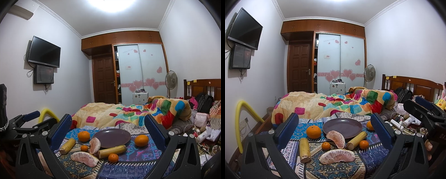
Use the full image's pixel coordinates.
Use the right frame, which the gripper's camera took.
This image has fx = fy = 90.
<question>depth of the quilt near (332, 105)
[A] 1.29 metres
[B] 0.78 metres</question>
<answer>B</answer>
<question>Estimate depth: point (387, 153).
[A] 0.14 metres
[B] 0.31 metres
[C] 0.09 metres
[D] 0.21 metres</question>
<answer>D</answer>
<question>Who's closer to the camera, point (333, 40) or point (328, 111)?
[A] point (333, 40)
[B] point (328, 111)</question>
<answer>B</answer>
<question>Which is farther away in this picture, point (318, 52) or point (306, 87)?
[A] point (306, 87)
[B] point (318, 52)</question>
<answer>A</answer>
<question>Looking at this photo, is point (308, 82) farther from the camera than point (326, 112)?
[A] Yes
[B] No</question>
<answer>A</answer>
